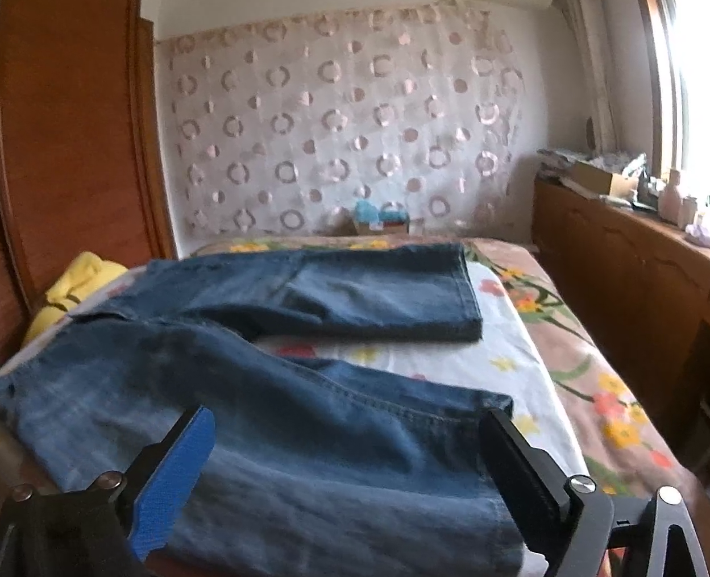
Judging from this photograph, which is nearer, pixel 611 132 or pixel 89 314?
pixel 89 314

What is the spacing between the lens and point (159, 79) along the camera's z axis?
1.803 metres

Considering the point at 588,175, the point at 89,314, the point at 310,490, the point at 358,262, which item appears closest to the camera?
the point at 310,490

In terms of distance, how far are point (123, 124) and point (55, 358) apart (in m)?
1.172

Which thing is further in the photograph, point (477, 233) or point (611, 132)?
point (477, 233)

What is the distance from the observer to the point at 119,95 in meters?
0.969

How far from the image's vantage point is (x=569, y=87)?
1.706 meters

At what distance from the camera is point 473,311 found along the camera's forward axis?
0.390 meters

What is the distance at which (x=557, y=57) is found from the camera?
1.622 meters

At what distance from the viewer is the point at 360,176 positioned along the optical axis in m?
2.089

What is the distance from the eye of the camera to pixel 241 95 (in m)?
1.870

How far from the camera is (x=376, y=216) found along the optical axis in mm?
2053

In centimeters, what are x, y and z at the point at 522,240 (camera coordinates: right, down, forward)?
(111.4, -32.9, 213.0)

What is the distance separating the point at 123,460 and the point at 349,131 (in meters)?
2.083

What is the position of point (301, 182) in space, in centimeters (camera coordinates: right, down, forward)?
(-33.0, -66.8, 210.6)

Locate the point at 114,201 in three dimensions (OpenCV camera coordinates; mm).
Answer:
(-878, -336, 1040)

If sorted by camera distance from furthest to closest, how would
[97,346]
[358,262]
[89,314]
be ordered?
[358,262] → [89,314] → [97,346]

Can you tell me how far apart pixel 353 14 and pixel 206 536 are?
91.97 inches

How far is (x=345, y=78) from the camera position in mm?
1821

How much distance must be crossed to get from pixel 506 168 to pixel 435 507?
2.198 m

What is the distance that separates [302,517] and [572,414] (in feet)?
1.942

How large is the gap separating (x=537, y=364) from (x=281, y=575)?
0.922ft

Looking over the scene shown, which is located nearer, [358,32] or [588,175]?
[588,175]
